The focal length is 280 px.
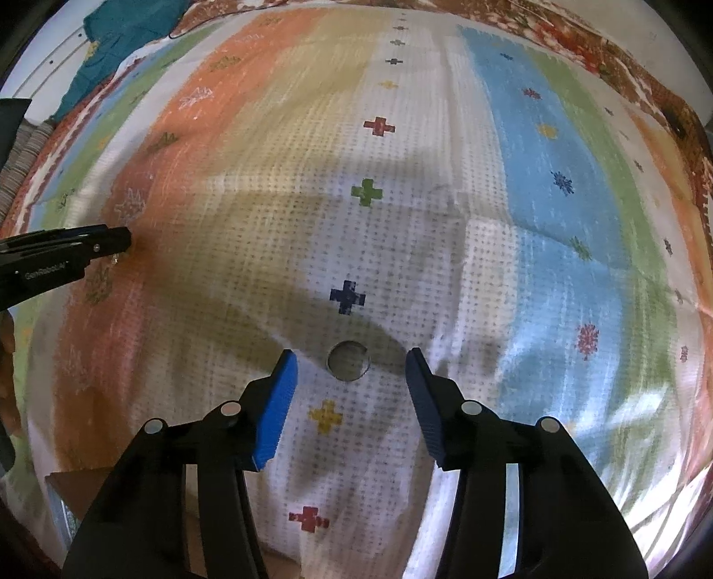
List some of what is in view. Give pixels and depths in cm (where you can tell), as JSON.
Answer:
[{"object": "ring", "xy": [348, 361]}, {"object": "navy cross", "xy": [348, 297], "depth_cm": 12.8}]

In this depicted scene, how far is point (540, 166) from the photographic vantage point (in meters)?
0.152

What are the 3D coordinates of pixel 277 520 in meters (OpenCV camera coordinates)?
(-0.040, 0.116, 0.098)

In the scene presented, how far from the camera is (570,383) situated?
0.370ft

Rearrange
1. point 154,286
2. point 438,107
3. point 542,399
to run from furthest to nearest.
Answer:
1. point 438,107
2. point 154,286
3. point 542,399

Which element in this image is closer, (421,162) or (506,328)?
(506,328)

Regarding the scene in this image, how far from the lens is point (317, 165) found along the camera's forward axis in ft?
0.490

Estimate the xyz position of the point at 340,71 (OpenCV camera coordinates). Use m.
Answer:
(-0.014, -0.194, 0.184)

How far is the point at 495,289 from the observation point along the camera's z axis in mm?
127

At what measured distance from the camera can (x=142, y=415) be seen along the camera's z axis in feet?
0.372

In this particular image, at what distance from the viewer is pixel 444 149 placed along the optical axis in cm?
15.2

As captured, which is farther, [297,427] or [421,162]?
[421,162]

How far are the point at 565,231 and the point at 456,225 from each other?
83mm

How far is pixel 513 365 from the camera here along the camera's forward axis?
117 mm

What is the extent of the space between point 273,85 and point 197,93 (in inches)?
3.65

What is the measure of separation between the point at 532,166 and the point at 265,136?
0.190m

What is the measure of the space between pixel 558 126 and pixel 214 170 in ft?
0.980

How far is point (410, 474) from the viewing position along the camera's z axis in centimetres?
10.4
